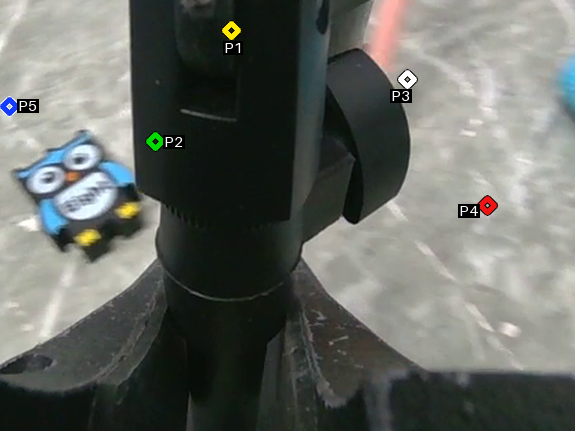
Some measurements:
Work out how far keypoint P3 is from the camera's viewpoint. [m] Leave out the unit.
0.383
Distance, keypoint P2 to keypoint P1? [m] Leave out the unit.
0.019
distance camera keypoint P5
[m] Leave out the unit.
0.375
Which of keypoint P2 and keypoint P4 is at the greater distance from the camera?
keypoint P4
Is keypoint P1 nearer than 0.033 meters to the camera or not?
no
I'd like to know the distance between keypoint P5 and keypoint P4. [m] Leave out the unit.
0.300
